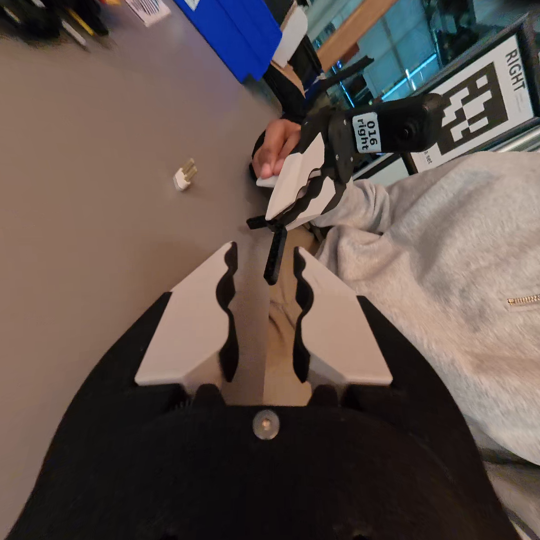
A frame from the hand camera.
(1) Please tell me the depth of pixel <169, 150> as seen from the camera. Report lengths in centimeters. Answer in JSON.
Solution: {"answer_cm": 21}
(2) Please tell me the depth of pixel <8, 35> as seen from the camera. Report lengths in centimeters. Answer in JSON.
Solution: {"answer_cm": 14}
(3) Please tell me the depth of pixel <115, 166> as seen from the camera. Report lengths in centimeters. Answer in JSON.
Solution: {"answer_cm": 16}
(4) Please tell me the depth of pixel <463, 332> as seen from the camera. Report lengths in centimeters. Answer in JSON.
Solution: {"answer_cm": 23}
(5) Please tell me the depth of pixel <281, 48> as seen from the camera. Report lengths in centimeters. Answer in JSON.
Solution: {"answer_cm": 43}
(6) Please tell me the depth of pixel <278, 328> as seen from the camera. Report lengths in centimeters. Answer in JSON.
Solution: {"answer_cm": 31}
